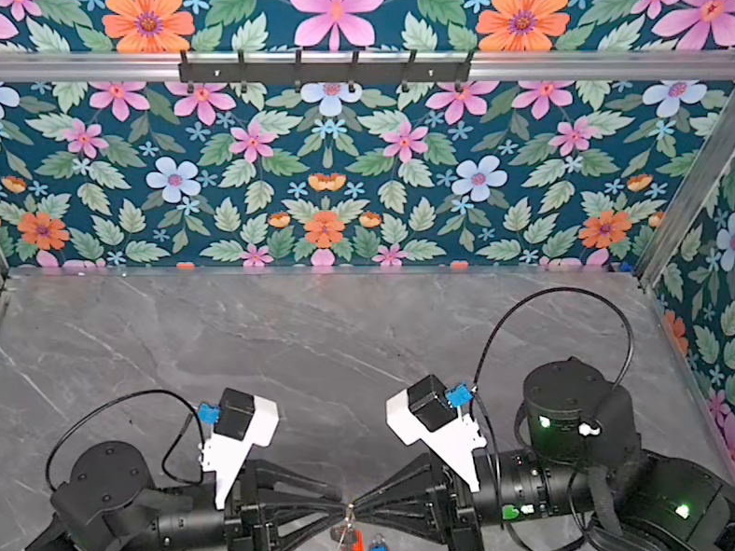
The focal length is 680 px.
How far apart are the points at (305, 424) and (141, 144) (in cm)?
50.6
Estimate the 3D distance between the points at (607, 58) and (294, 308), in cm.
59.8
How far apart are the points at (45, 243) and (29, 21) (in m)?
0.413
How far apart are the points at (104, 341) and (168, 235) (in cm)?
22.2
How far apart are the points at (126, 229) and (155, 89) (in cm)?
28.6
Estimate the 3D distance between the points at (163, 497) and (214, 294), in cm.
72.1
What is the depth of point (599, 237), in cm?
122.4
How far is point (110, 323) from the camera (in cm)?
116.4
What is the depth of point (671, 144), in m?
1.074
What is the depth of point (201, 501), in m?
0.569
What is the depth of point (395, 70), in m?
0.941
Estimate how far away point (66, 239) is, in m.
1.217
